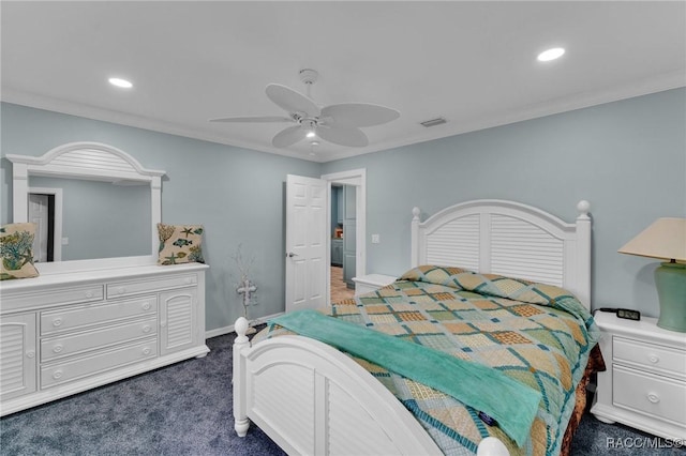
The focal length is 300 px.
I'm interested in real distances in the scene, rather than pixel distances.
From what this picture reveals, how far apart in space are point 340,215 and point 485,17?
707 centimetres

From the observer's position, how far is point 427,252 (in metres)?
3.39

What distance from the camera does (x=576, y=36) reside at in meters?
1.66

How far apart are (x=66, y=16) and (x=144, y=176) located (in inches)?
65.9

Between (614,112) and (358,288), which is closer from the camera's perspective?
(614,112)

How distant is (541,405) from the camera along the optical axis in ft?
3.87

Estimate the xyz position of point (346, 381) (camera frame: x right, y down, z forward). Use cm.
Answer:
(2, 64, 127)

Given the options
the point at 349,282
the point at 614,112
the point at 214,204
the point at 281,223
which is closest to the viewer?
the point at 614,112

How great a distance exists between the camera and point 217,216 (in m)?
3.51

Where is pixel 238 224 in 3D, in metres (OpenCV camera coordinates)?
(-1.27, -0.05, 3.70)

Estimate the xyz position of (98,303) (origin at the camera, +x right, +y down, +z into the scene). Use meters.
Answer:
(-1.97, 0.61, 2.45)

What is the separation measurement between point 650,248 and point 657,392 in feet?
2.94

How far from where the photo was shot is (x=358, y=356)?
1438mm

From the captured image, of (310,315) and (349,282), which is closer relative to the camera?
(310,315)

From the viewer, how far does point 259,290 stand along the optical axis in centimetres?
392

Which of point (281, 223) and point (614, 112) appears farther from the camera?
point (281, 223)

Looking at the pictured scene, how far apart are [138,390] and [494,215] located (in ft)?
11.2

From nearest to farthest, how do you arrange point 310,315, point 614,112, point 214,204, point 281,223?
1. point 310,315
2. point 614,112
3. point 214,204
4. point 281,223

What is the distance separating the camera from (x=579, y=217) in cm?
242

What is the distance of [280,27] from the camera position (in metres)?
1.58

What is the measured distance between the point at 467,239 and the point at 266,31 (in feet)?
8.20

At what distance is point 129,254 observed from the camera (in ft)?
9.62

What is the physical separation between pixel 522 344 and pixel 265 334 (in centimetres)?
144
